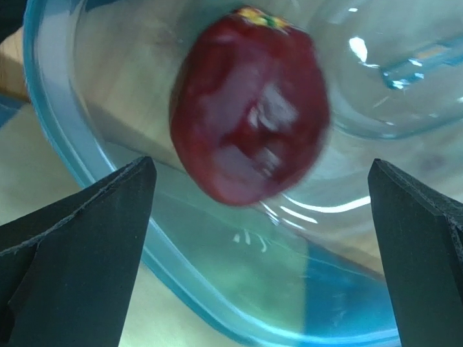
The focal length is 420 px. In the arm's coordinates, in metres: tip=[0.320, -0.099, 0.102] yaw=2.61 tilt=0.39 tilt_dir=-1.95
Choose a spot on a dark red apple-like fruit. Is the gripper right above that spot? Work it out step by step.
Dark red apple-like fruit: pixel (249, 107)
Spot straight below the gripper: (270, 109)
Error right in the image ≈ -0.010 m
Error up in the image ≈ 0.001 m
Image right, in the arm's axes = (cos(yaw), sin(yaw)) = (cos(2.61), sin(2.61)) = (-0.862, 0.507)
Image up, in the arm's axes = (-sin(yaw), cos(yaw)) = (-0.507, -0.862)
Move = error right · image right + error up · image up = -0.010 · (-0.862, 0.507) + 0.001 · (-0.507, -0.862) = (0.008, -0.006) m
Target = tip + move = (0.320, -0.099) + (0.008, -0.006) = (0.328, -0.105) m
Length of the move = √(0.008² + (-0.006)²) = 0.010 m
Lined up (within 0.02 m)? 0.010 < 0.02, so yes
